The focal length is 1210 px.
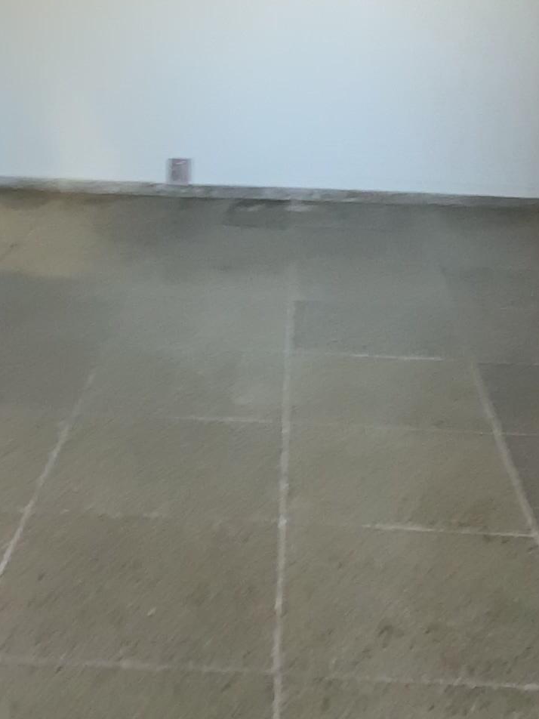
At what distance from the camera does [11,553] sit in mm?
3053

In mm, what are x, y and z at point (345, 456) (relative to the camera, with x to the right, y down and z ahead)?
(227, 287, 3654)

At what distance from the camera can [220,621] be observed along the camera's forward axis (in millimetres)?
2816

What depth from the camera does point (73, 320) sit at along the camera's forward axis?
470 cm

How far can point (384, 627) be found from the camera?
111 inches

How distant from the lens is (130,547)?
3105 millimetres

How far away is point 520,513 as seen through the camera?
335 centimetres

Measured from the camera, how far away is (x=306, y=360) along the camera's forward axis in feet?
14.4

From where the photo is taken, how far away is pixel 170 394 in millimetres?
4054

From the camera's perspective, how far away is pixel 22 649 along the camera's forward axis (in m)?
2.69
